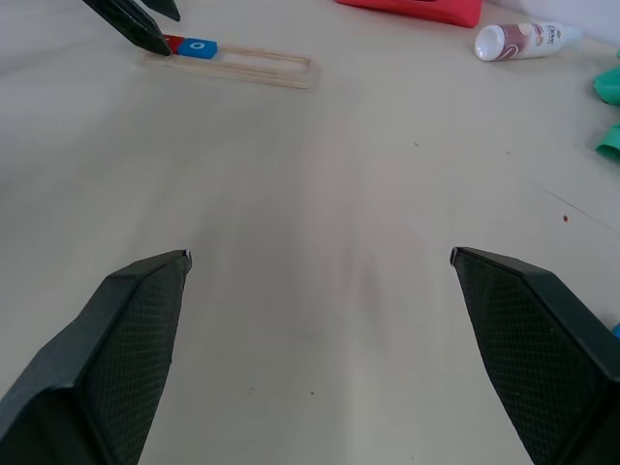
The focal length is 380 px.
point (330, 259) or point (562, 219) nearer camera - Point (330, 259)
relative depth point (351, 196) wrt point (372, 422) - 106 millimetres
depth reading for point (298, 239) - 229 millimetres
far object point (515, 378) vs point (292, 234) - Point (292, 234)
point (351, 196) ↔ point (330, 259) distance - 60 millimetres
